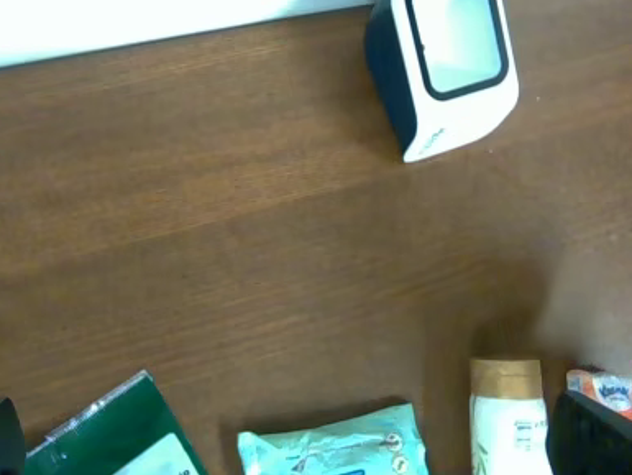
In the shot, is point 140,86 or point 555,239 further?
point 555,239

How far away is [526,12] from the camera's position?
0.496m

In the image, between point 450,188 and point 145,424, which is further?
point 450,188

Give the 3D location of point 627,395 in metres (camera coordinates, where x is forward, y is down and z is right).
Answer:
(0.410, 0.119, 0.234)

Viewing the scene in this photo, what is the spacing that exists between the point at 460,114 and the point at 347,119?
90mm

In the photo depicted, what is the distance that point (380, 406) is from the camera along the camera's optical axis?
15.34 inches

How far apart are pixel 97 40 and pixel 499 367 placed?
372 mm

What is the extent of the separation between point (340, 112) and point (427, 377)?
0.216 m

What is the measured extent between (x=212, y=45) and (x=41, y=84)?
130 mm

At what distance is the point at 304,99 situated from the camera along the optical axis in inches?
16.69

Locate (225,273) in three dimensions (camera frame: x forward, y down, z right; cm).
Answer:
(38.2, 2.6, -6.5)

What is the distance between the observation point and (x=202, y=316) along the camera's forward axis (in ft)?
1.220

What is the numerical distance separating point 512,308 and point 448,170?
12.2 cm

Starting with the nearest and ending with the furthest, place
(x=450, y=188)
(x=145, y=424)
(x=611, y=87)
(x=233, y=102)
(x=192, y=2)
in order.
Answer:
(x=145, y=424) < (x=192, y=2) < (x=233, y=102) < (x=450, y=188) < (x=611, y=87)

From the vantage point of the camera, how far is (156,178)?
383 millimetres

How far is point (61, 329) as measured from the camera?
1.141 feet

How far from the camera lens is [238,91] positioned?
412 millimetres

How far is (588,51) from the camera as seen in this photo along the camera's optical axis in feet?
1.653

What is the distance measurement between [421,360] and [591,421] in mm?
328

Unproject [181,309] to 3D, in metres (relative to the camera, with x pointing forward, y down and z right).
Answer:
(0.369, 0.050, -0.095)

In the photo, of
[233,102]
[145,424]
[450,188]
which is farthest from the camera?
[450,188]

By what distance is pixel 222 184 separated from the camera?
1.293 feet
